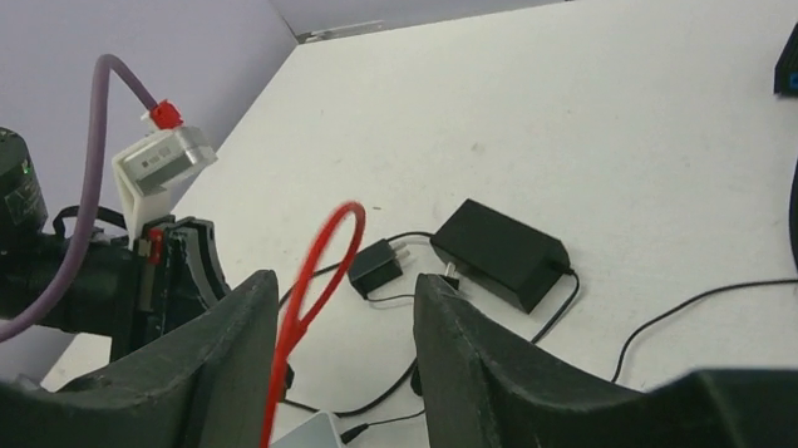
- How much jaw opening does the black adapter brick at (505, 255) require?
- approximately 6.1 centimetres
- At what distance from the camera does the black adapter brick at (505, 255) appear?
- approximately 44.8 centimetres
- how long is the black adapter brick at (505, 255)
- approximately 10.9 centimetres
